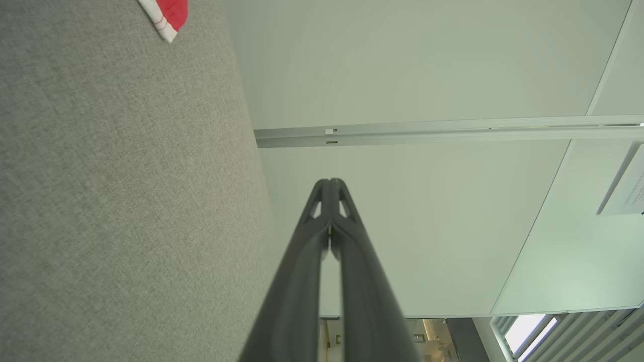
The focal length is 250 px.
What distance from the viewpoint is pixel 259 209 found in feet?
1.286

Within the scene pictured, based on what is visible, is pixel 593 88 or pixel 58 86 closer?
pixel 58 86

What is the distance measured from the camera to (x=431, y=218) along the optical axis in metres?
0.837

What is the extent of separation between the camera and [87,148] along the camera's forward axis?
0.423ft

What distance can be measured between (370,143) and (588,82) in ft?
1.734

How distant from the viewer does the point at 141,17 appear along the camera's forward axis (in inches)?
6.50

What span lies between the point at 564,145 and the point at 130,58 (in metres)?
0.919

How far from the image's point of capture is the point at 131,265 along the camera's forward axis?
155 millimetres

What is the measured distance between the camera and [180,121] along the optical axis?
208mm

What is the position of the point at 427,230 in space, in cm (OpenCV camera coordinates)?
(36.8, 20.2, 86.6)

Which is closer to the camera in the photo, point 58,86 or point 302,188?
point 58,86

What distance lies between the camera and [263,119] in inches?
28.16

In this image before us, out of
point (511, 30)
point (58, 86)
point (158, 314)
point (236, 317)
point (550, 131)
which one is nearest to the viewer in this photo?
point (58, 86)

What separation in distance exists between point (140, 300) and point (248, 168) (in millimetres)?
219

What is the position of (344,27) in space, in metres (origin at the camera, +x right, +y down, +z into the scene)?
(0.047, -0.330, 0.552)

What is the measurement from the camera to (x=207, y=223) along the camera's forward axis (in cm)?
24.3

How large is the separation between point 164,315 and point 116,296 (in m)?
0.050

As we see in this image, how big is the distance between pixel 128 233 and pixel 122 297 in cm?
4.0

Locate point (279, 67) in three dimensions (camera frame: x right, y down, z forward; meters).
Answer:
(-0.110, -0.270, 0.622)

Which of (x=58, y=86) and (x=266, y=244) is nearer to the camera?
(x=58, y=86)

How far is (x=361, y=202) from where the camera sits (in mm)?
832

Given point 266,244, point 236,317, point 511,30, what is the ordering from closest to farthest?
point 236,317, point 266,244, point 511,30

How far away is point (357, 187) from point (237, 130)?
539mm
